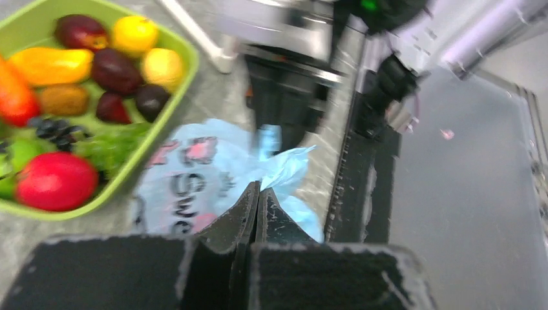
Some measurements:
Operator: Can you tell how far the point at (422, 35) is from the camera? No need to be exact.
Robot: I'd say 48 centimetres.
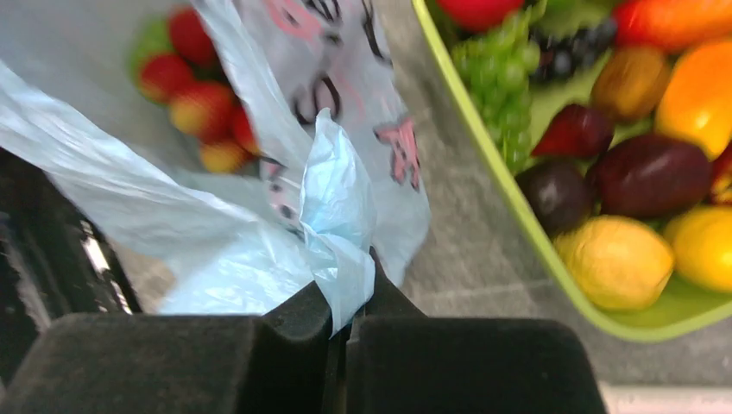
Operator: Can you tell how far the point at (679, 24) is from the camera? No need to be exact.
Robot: I'd say 31 centimetres.
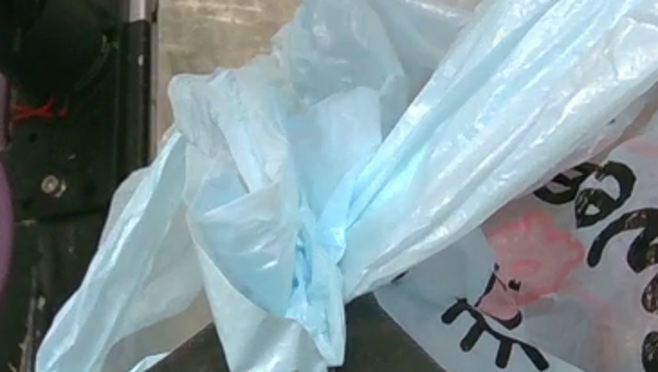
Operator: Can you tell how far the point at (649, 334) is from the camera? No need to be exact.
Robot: I'd say 21 centimetres.
